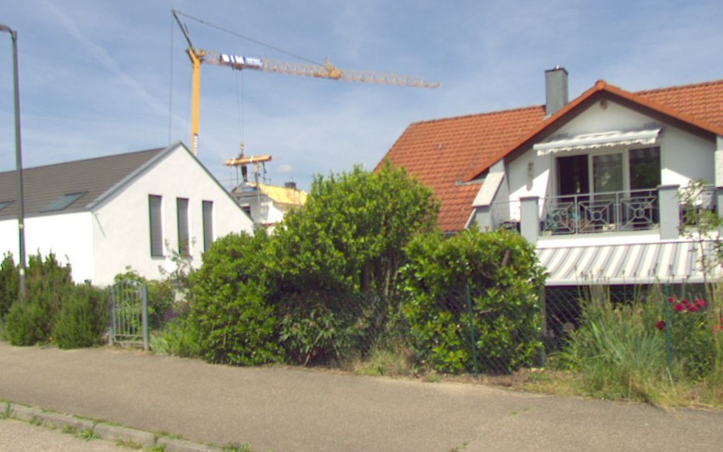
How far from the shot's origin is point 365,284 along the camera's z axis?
32.3 ft

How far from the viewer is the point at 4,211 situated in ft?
90.5

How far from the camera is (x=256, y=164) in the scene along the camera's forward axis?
46.8m

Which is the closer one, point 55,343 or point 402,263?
point 402,263

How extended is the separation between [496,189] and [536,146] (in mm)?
1786

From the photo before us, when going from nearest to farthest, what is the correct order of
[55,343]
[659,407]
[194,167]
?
[659,407] < [55,343] < [194,167]

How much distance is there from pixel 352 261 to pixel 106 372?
391cm

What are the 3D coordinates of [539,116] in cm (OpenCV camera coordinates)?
(507, -301, 2174)

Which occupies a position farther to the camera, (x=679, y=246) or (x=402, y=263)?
(x=679, y=246)

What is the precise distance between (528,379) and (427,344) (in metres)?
1.29

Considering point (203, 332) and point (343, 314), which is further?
point (203, 332)

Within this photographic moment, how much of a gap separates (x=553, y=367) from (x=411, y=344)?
1.81 m

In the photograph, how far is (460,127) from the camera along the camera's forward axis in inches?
902

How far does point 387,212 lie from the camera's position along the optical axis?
9838 mm

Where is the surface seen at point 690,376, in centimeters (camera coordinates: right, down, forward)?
(312, 140, 714)

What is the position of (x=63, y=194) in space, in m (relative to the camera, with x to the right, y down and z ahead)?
(-11.33, -1.18, 27.41)

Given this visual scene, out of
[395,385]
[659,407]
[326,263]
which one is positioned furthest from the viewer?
[326,263]

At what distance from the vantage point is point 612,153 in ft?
59.1

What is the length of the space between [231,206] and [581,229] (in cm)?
1844

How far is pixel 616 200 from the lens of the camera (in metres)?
16.0

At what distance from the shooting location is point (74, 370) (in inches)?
413

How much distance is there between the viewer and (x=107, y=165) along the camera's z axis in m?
29.5

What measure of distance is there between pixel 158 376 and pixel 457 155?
12.9 metres
